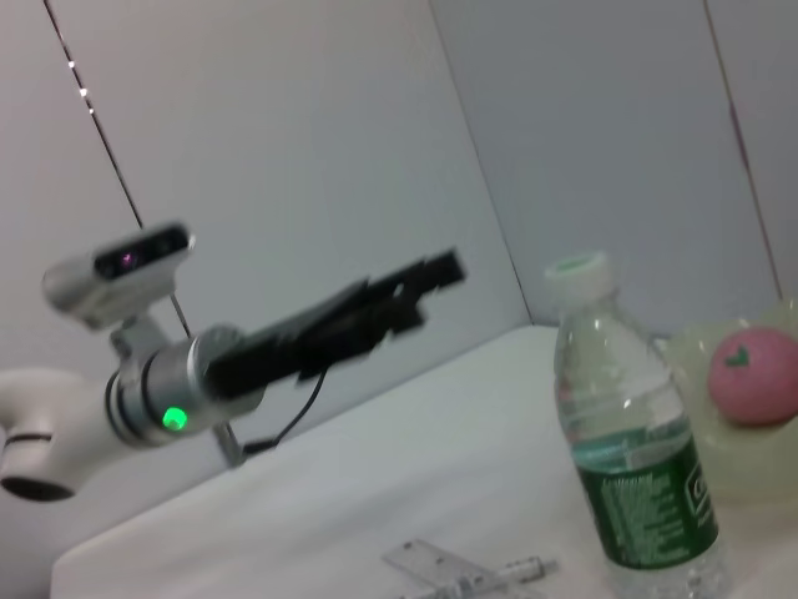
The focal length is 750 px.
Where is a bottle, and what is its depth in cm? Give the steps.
Location: (637, 481)
Endpoints: (569, 449), (688, 417)
Span in pixels = sqrt((688 - 569)^2 + (449 - 417)^2) = 123 px
Real span: about 5.8 cm
Distance from the camera = focal length * real span / span in pixels = 750 * 5.8 / 123 = 35.4 cm
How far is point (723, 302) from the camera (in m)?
0.66
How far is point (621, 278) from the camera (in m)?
0.77
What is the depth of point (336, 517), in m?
0.62
